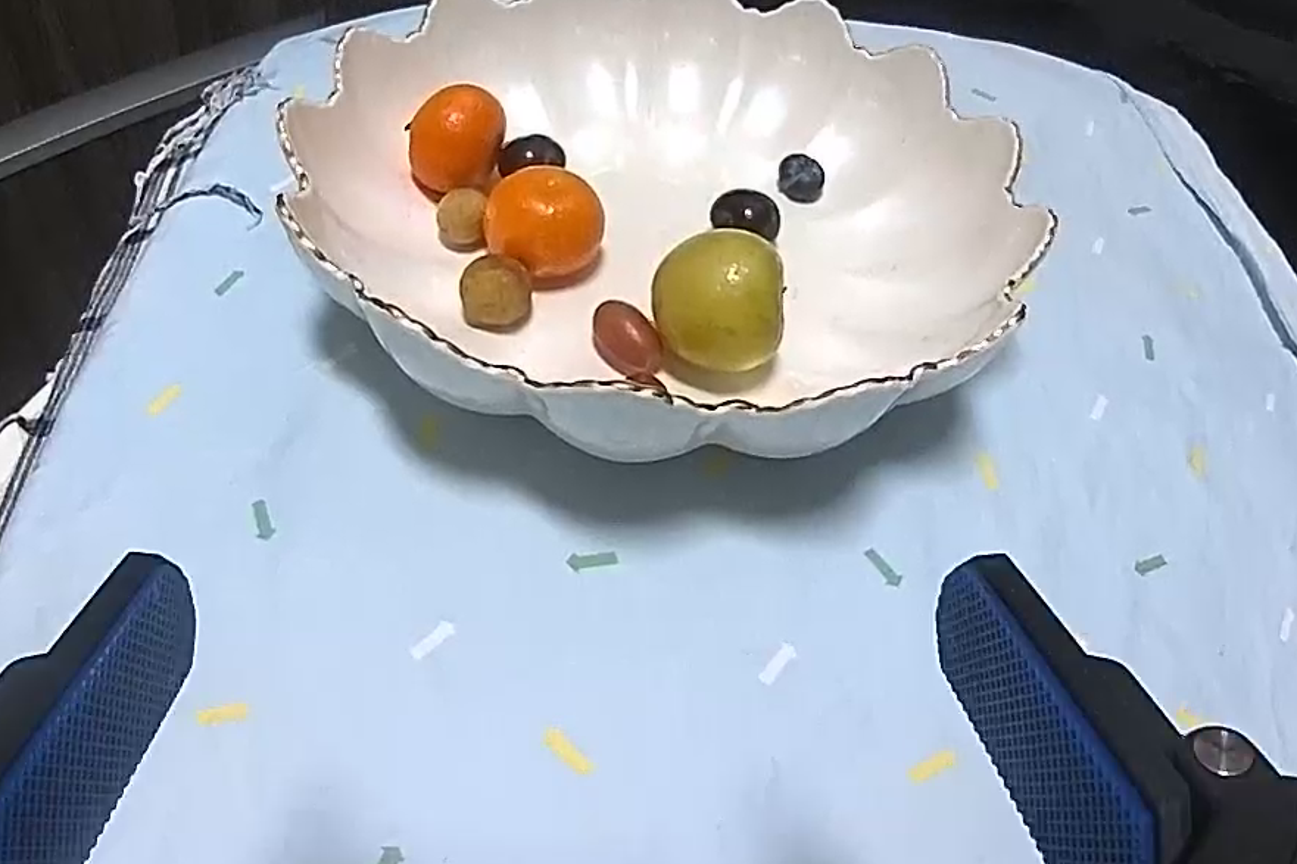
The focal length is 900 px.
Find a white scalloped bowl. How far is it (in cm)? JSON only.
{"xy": [886, 184], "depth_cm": 37.5}
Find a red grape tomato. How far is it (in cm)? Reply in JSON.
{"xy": [627, 336], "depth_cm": 30.4}
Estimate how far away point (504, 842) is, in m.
0.20
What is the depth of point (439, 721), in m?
0.22
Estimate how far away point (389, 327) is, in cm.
24.1
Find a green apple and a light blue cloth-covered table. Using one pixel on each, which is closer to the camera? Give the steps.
Green apple: at (719, 301), depth ~ 28.4 cm
Light blue cloth-covered table: at (576, 699), depth ~ 22.7 cm
Comparison: 22.7 < 28.4
Closer: light blue cloth-covered table
